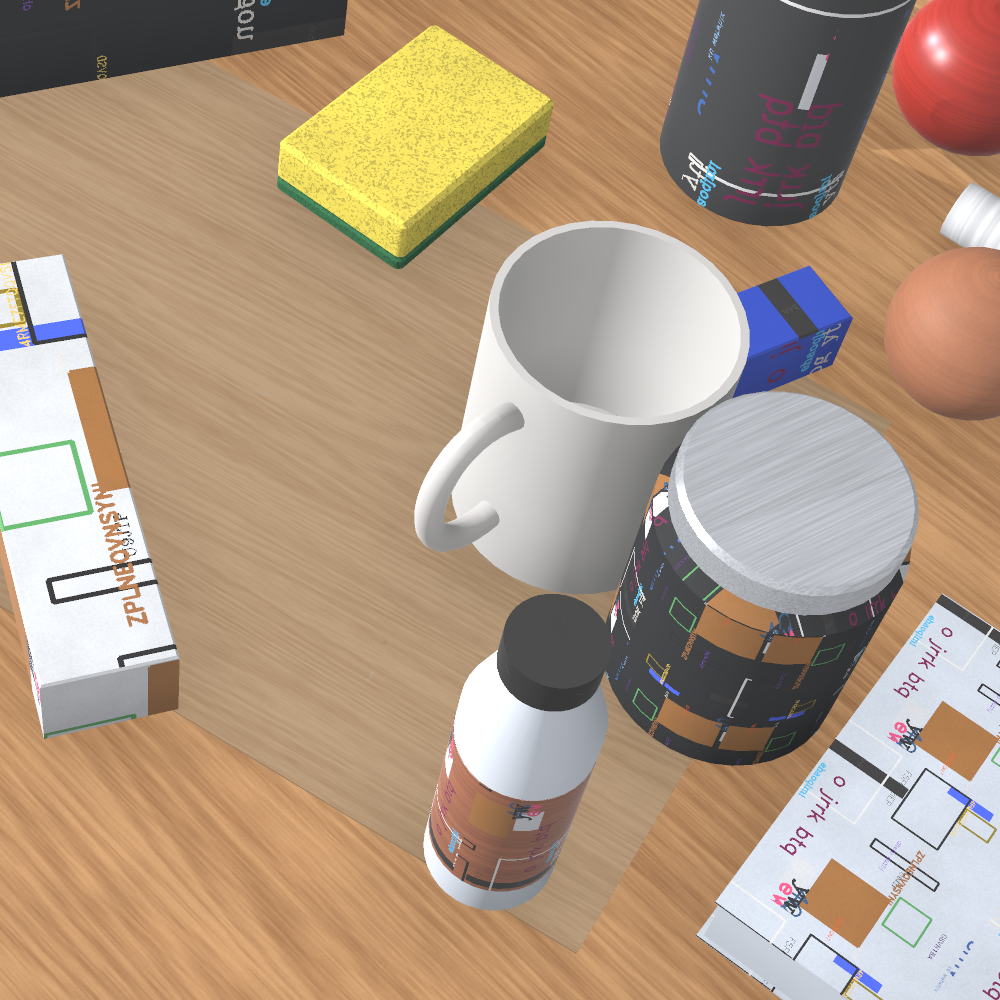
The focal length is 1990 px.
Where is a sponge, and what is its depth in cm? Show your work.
Position in the image: (414, 145)
Opposite edges: (360, 80), (470, 208)
Size in the image = sqrt((470 - 360)**2 + (208 - 80)**2) = 169 px
True size ~ 6.9 cm
Distance from the camera = focal length * true size / size in the image = 1990 * 6.9 / 169 = 81.2 cm
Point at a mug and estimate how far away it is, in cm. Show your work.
Position in the image: (598, 353)
Opposite edges: (525, 582), (653, 230)
Size in the image = sqrt((653 - 525)**2 + (582 - 230)**2) = 375 px
True size ~ 13.2 cm
Distance from the camera = focal length * true size / size in the image = 1990 * 13.2 / 375 = 70.0 cm
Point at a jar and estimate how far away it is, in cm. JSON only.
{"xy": [759, 576], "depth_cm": 59.2}
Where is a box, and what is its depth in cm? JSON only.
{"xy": [72, 520], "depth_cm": 65.8}
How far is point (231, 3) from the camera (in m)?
0.819
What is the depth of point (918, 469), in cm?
76.9
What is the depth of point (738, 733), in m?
0.656
